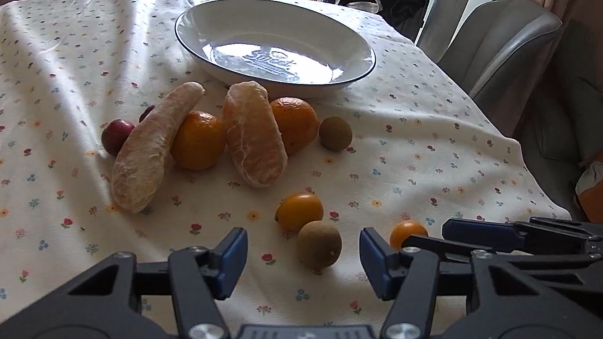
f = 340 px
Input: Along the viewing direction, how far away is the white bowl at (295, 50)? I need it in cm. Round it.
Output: 37
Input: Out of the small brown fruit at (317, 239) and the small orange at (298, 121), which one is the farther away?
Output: small orange
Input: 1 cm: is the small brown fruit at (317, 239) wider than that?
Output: Yes
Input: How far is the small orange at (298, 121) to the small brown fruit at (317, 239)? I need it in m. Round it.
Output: 0.09
